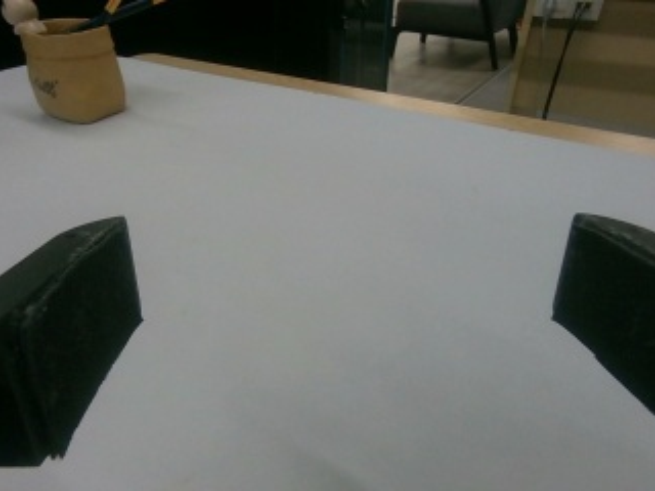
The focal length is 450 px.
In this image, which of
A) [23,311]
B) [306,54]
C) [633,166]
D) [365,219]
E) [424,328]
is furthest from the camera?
[306,54]

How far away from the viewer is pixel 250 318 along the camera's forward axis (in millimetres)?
204

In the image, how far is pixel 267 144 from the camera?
36.5 cm

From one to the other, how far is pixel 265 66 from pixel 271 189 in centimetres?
129.2

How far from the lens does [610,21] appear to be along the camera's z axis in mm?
1246

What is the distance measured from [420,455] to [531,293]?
10.5 cm

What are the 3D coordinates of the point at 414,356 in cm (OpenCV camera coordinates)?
(3.6, 4.6, 18.5)

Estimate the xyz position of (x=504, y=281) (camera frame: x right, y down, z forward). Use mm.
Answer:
(88, 18, 224)

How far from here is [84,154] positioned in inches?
13.80

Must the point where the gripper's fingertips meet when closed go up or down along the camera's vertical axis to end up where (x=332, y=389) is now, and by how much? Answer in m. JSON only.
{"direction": "down", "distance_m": 0.047}

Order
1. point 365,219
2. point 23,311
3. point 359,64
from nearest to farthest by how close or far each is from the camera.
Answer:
point 23,311
point 365,219
point 359,64

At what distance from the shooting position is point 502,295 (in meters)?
0.21

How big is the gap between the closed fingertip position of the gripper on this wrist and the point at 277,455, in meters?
0.08

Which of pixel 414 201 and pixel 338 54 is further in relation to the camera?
pixel 338 54

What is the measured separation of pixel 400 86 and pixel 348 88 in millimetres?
2428

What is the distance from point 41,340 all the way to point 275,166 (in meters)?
0.28

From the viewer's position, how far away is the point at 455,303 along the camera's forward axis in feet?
0.69

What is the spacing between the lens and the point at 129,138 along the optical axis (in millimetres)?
380

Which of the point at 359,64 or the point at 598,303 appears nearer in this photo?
the point at 598,303

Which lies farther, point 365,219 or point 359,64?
point 359,64

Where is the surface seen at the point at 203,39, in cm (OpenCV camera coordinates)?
(-39.2, -65.1, 139.1)

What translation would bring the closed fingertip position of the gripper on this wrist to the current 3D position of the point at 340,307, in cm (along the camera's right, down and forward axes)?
(0.1, 2.1, 9.7)

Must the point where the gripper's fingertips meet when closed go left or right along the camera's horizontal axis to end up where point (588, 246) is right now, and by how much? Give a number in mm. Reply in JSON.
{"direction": "right", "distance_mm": 39}

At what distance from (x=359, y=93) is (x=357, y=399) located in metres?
0.45

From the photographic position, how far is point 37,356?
0.194 ft

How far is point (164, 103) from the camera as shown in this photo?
17.86 inches

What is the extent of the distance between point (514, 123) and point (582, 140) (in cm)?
6.3
